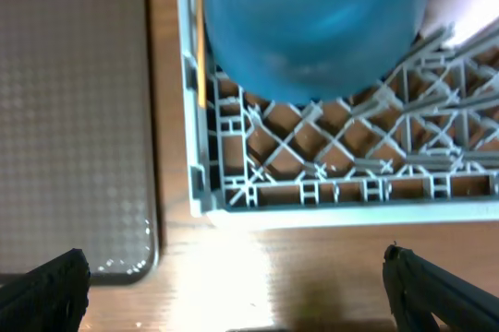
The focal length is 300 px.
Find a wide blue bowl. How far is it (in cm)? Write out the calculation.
Location: (303, 51)
Opposite edges: (212, 51), (406, 51)
Span in the image = 406 - 212 = 194 px
Actual span ≈ 16.1 cm
Distance from the camera = focal length * actual span / span in the image = 300 * 16.1 / 194 = 24.9 cm
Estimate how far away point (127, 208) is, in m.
0.370
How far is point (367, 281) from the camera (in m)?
0.336
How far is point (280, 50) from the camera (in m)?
0.240
